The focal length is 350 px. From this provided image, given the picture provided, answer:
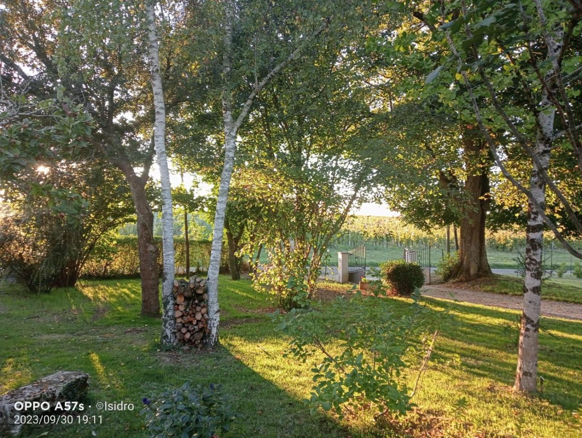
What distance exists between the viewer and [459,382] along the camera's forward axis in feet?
14.0

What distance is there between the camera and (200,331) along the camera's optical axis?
5.55 meters

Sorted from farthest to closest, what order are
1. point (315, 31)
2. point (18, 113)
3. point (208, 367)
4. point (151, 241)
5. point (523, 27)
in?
point (151, 241)
point (315, 31)
point (208, 367)
point (18, 113)
point (523, 27)

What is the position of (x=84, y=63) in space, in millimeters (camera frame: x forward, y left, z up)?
(6391, 3801, 2857)

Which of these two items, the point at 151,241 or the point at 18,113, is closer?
the point at 18,113

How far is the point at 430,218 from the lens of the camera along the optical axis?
1483 cm

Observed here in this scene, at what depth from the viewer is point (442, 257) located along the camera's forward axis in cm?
1825

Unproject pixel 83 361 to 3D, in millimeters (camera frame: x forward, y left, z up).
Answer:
(4777, 2856, -1960)

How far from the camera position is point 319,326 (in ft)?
9.59

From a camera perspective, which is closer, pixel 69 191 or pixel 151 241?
pixel 69 191

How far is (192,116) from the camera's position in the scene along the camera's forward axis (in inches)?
318

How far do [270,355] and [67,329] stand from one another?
4327 mm

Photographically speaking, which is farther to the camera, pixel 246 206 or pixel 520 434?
pixel 246 206

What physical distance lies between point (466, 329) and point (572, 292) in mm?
8210

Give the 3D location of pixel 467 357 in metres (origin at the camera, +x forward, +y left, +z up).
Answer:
(5.33, -2.72, -2.13)

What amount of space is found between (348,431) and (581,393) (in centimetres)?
305

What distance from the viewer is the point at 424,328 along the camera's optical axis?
10.3 feet

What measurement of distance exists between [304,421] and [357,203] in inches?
197

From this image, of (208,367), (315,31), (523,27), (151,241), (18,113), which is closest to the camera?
(523,27)

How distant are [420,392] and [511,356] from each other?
2.54 meters

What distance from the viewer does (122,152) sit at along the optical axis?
7117mm

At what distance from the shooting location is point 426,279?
1641 centimetres

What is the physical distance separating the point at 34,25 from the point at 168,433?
791 centimetres
